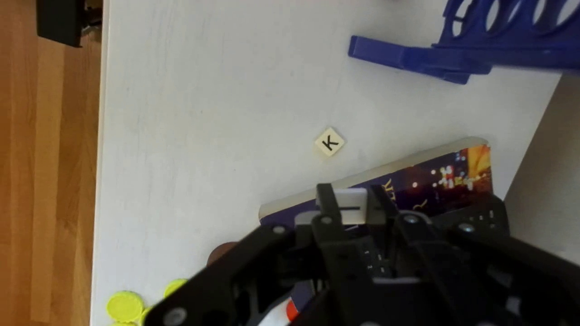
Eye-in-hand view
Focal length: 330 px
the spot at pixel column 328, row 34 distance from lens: 244 mm
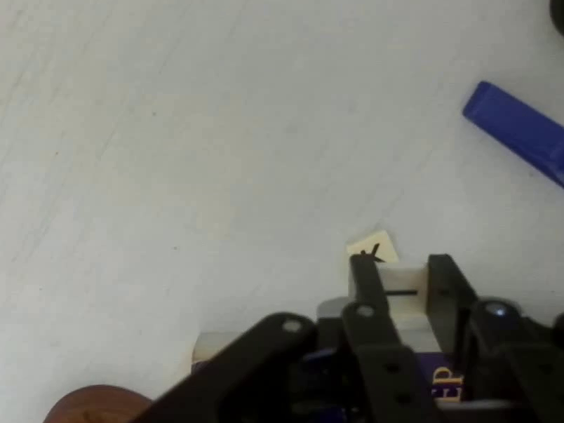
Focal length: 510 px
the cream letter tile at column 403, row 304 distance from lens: 170 mm
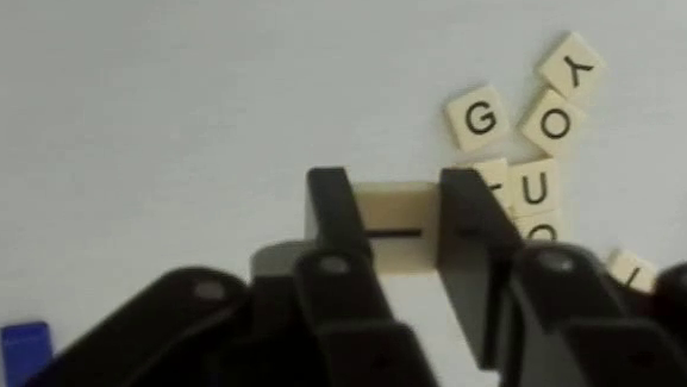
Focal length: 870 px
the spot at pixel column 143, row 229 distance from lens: 278 mm
